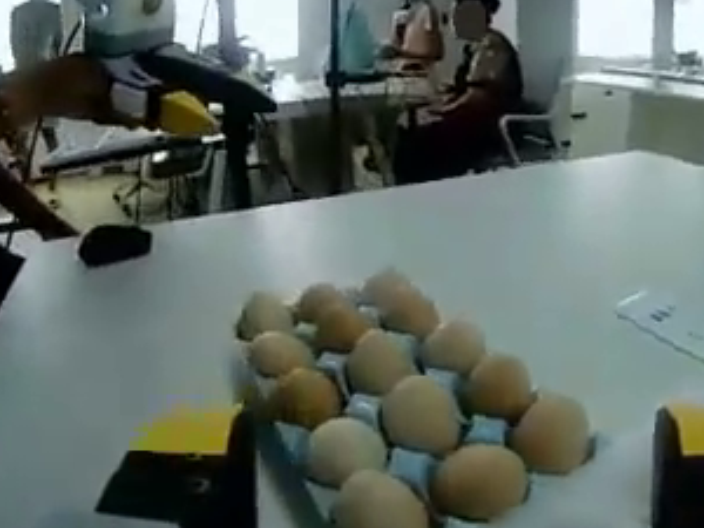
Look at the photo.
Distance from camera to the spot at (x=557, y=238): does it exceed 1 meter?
No
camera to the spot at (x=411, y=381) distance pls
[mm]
255 millimeters from the camera.
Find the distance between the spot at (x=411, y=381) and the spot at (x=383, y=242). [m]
About 0.324 meters apart.
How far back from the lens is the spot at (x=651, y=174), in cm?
About 77.1 centimeters.
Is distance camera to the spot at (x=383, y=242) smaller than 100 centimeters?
Yes
